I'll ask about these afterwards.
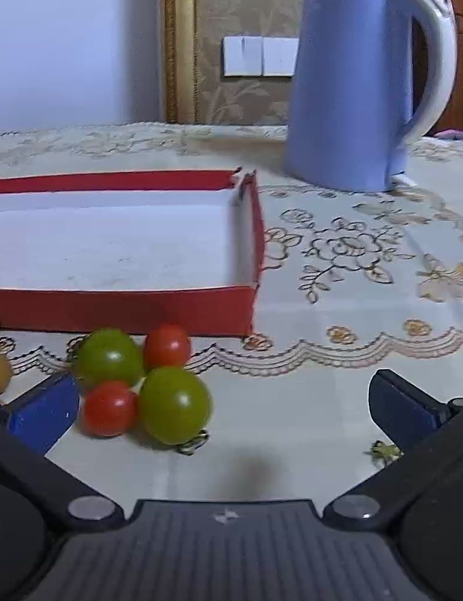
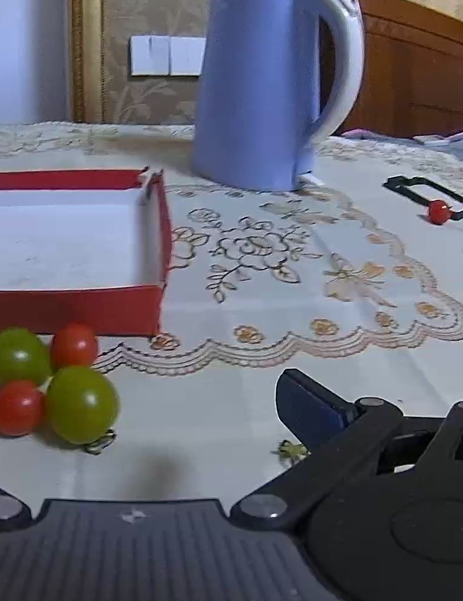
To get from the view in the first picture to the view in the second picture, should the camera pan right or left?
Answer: right
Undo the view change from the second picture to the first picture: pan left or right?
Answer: right
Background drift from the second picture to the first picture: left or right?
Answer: right
